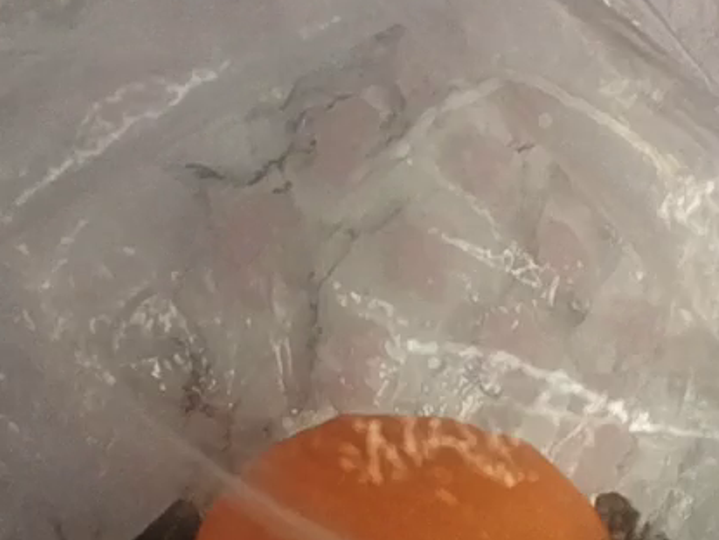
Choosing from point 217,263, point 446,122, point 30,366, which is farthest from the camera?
point 446,122

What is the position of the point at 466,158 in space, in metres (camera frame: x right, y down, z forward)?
(0.030, -0.031, 0.161)

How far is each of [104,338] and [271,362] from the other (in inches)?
1.54

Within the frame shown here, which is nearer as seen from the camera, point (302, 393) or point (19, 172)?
point (19, 172)

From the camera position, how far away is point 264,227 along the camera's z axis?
0.460 feet

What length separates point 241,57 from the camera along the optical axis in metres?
0.140

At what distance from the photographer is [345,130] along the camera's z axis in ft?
0.491

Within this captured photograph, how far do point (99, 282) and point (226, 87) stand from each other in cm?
5.7

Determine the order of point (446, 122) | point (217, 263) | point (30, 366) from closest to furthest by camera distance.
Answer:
point (30, 366)
point (217, 263)
point (446, 122)

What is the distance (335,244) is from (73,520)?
9.1 cm

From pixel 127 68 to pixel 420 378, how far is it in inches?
4.09

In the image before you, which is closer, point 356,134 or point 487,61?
point 356,134

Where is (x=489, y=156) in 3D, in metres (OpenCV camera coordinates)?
(0.038, -0.033, 0.164)

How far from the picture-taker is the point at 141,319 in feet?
0.410

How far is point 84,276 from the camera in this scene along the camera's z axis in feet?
0.390

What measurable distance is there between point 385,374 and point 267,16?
0.319 feet

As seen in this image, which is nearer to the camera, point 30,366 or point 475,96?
point 30,366

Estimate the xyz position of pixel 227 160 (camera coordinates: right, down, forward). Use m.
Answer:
(-0.032, -0.026, 0.138)

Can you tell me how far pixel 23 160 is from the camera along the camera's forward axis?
113 mm

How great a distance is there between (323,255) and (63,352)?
6.6 centimetres

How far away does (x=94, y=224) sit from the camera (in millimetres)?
121

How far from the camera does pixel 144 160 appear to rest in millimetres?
128

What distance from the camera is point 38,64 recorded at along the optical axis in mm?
115
